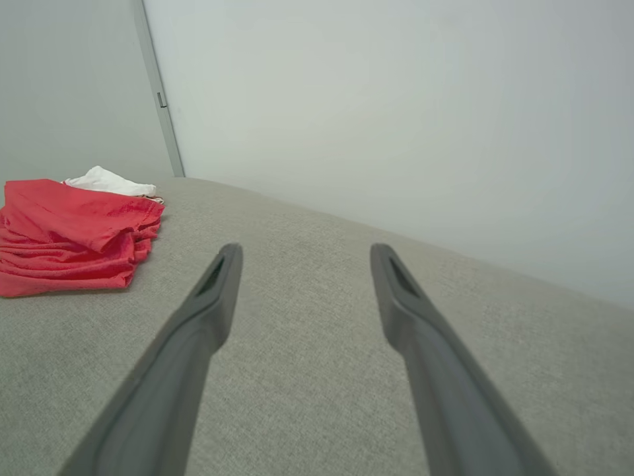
distance camera the spot at pixel (61, 200)
Reply in plain English.
=> The camera is 38.7 centimeters from the spot at pixel (61, 200).
Depth of the spot at pixel (485, 166) from the viewer? Reply in plain English.
=> 47.4 centimeters from the camera.
What is the Euclidean distance between the spot at pixel (592, 215) and the spot at pixel (485, 166)? Reply in plain English.
=> 14.7 centimeters or so.
Which is at less depth: the spot at pixel (244, 444) or the spot at pixel (529, 369)? Reply in plain English.
=> Going with the spot at pixel (244, 444).
Find the real distance, not the image one, between the spot at pixel (61, 200) and the spot at pixel (87, 370). Reply in plain English.
=> It comes to 25.6 centimeters.
How far do you reckon the spot at pixel (529, 369) is from the spot at pixel (244, 444)? Reply in plain English.
=> Roughly 21.5 centimeters.
Work out how far the spot at pixel (87, 370) is from the camera's viewpoint. Reply in plain English.
=> I'd say 24.0 centimeters.
Could you estimate how far the spot at pixel (592, 215) is from the camera? Reply in plain English.
=> 42.9 centimeters from the camera.
